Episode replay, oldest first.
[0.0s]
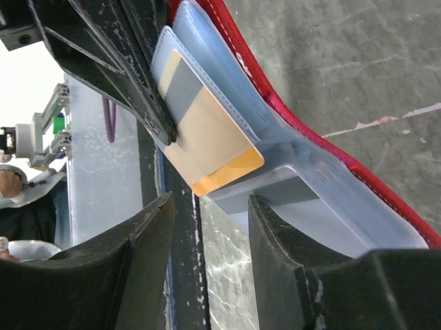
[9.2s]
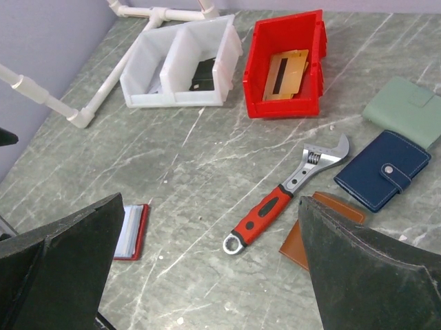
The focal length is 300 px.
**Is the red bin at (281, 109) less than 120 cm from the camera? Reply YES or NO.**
YES

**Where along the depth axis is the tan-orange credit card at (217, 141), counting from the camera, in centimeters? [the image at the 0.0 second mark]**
That's 12.7 cm.

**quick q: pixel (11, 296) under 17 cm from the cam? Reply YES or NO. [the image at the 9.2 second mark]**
YES

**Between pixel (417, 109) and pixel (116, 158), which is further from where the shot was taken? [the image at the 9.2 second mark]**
The farther one is pixel (116, 158).

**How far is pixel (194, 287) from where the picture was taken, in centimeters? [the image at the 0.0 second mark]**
Its depth is about 30.8 cm.

